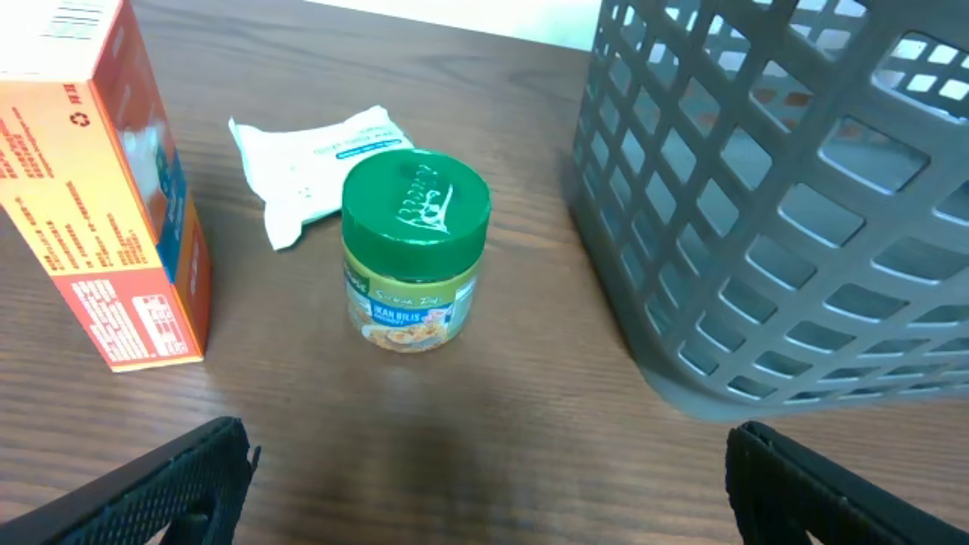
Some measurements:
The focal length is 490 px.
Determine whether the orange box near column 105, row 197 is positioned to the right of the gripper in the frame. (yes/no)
no

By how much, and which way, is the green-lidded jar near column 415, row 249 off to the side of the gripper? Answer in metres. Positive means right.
-0.029

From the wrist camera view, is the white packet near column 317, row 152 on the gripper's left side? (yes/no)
yes

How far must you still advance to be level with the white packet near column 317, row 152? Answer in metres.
0.227

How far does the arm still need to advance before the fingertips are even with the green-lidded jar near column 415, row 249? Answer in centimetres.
11.1

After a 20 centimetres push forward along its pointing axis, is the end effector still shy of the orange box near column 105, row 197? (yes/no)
no

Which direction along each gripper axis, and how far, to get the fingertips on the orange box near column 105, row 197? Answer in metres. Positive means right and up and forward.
(-0.126, 0.024, 0.084)

